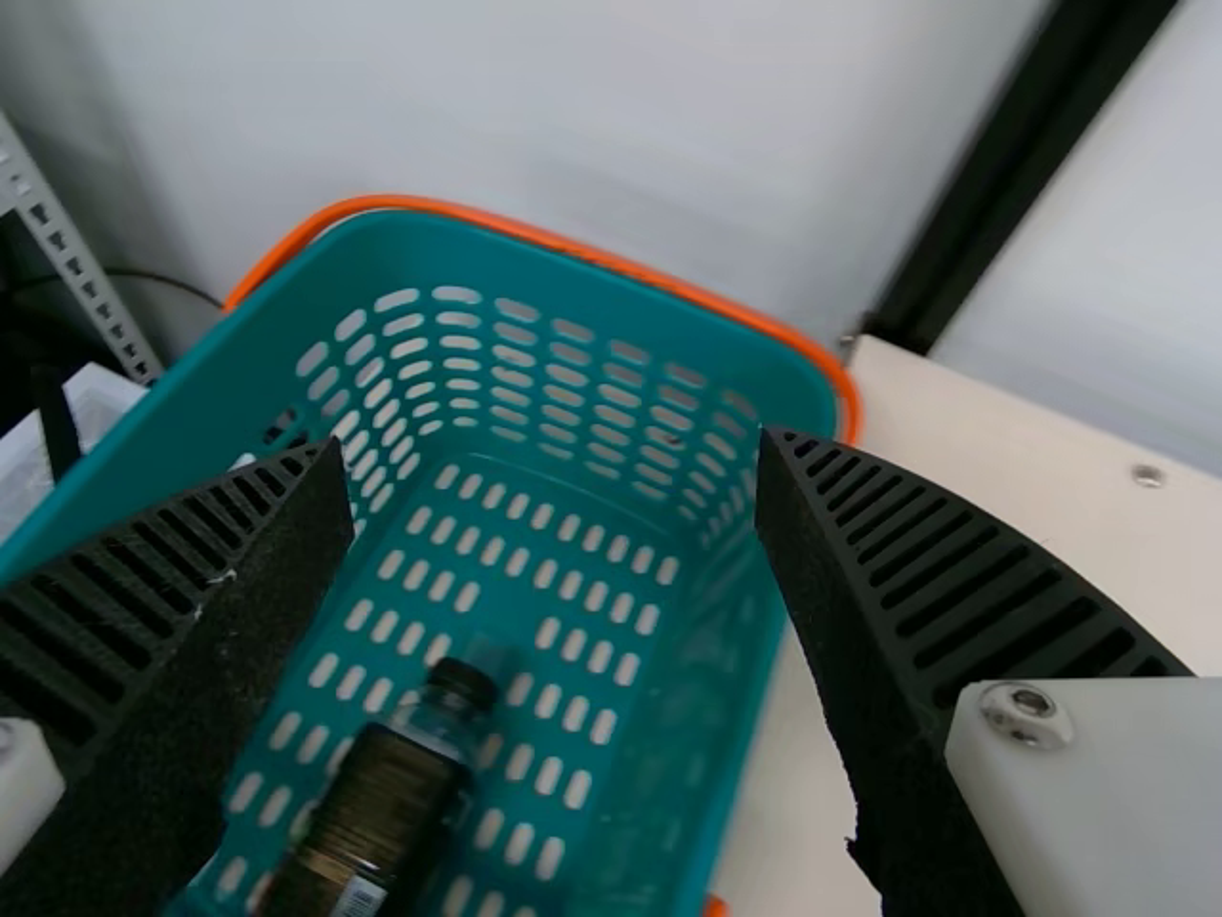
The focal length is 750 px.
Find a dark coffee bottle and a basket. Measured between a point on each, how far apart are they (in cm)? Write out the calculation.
Dark coffee bottle: pixel (382, 812), depth ≈ 34.4 cm
Basket: pixel (716, 763), depth ≈ 24.3 cm
Offset in the image plane ≈ 15.6 cm
Depth offset = 34.4 − 24.3 = 10.1 cm
Distance = √(offset in the image plane² + depth offset²) = √(15.6² + 10.1²) = 18.6 cm
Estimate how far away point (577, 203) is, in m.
0.51
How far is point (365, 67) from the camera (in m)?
0.49
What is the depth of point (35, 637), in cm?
8.3
